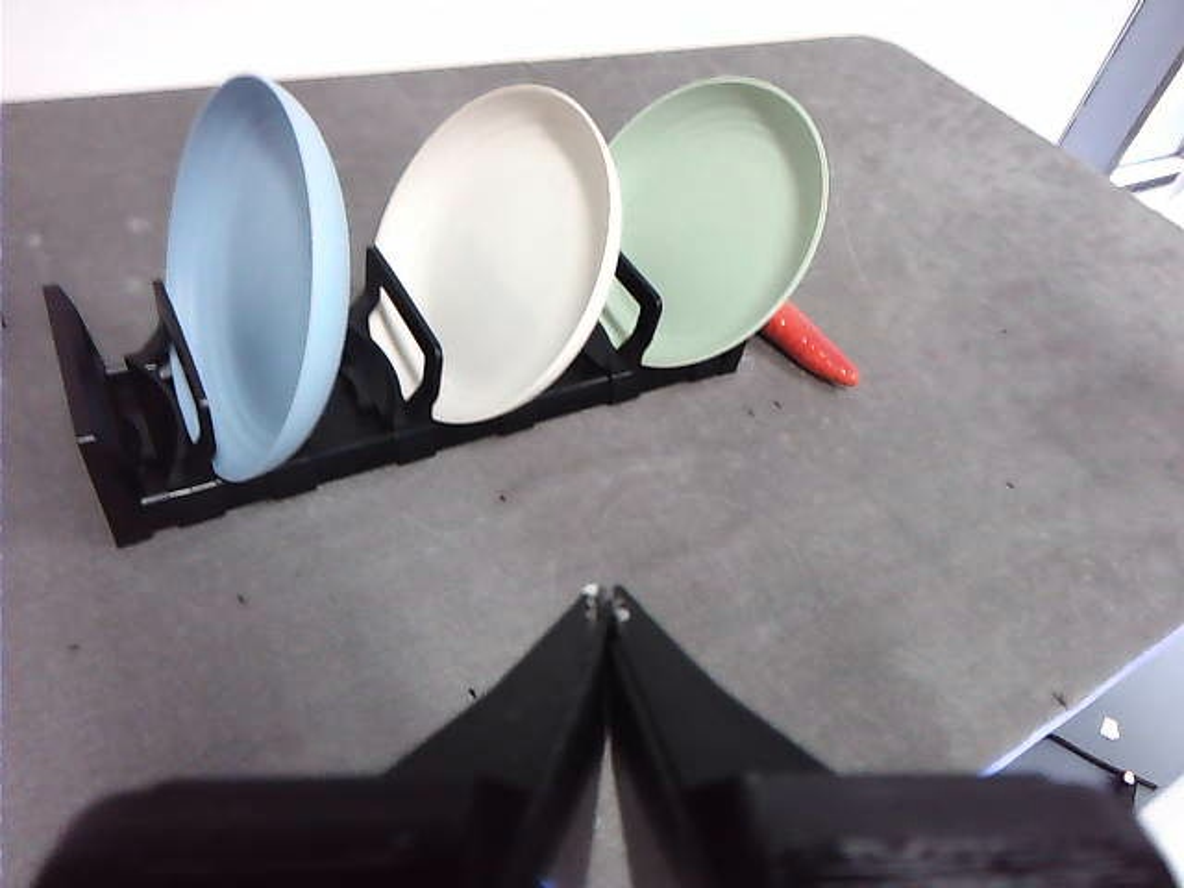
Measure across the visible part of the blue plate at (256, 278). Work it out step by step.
Physical size ≈ 19.7 cm
Opposite edges: (256, 78), (256, 476)
Size in the image = 476 - 78 = 398 px
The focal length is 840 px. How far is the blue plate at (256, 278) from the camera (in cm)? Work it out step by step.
Distance from the camera = focal length * physical size / size in the image = 840 * 19.7 / 398 = 41.6 cm
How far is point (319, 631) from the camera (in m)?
0.41
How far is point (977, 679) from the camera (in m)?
0.46
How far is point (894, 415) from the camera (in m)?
0.60
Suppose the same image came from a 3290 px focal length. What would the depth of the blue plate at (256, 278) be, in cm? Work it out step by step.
Distance from the camera = focal length * physical size / size in the image = 3290 * 19.7 / 398 = 162.8 cm
